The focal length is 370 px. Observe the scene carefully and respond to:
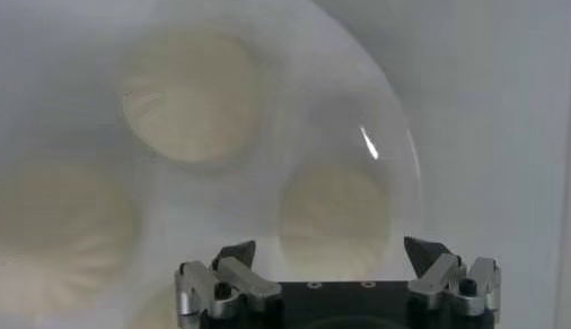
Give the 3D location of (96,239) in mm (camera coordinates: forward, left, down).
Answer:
(223, 109, 43)

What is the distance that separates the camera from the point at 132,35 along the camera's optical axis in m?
0.220

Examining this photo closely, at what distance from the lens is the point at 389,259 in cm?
27.9

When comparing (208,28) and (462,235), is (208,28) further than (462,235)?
No

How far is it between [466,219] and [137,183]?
259mm

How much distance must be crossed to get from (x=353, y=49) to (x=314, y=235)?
131mm

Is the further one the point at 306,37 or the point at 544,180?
the point at 544,180

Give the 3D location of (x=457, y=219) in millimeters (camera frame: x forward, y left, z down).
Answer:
(305, -146, 47)

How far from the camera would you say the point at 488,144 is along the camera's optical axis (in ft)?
1.024

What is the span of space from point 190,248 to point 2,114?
12.4 centimetres

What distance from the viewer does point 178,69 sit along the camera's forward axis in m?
0.233

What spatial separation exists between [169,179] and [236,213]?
0.155 ft

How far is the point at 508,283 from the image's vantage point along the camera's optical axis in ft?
1.058

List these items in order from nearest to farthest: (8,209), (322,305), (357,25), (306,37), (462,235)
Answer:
(322,305), (8,209), (306,37), (357,25), (462,235)

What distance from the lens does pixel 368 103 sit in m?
0.259

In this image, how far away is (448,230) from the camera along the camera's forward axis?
30.2cm

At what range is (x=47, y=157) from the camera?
0.219 metres
